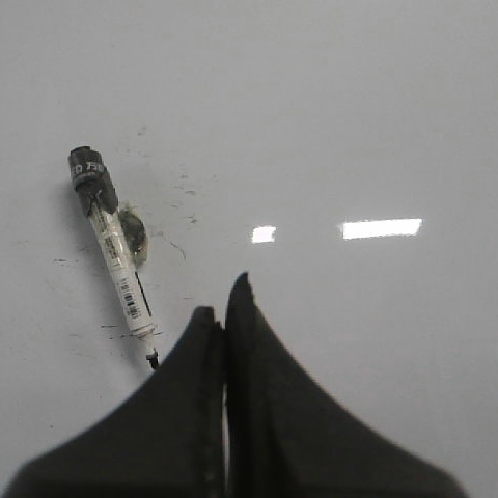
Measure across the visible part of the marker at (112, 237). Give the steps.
Real size: about 13.1 cm
Endpoints: (78, 147), (157, 357)
Size in pixels = sqrt((157 - 78)^2 + (357 - 147)^2) = 224 px
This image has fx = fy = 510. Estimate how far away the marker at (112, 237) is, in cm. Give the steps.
Distance = focal length * real size / size in pixels = 510 * 13.1 / 224 = 29.8 cm
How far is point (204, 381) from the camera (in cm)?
8.7
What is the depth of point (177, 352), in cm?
9.9
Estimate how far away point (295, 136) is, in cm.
33.4
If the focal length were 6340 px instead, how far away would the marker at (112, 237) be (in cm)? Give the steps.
Distance = focal length * real size / size in pixels = 6340 * 13.1 / 224 = 370.8 cm
